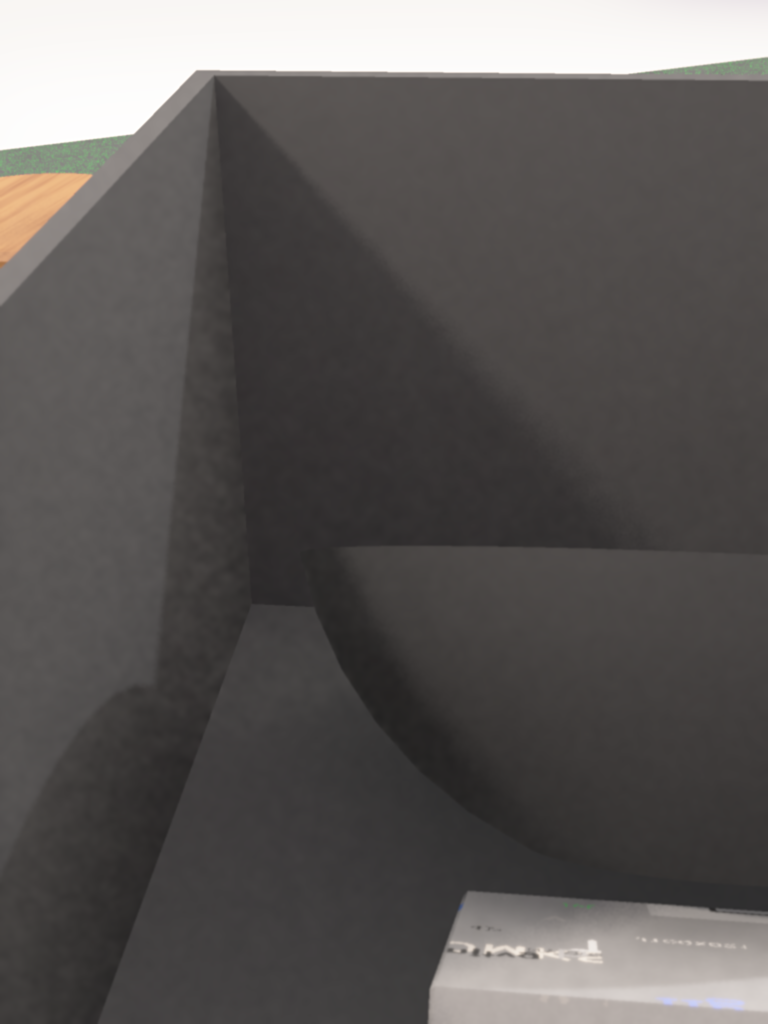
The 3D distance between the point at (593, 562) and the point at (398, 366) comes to 18.9 cm.
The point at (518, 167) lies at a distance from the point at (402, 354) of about 6.4 cm.
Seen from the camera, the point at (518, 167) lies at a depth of 41.4 cm.
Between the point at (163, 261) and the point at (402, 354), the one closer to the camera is the point at (163, 261).
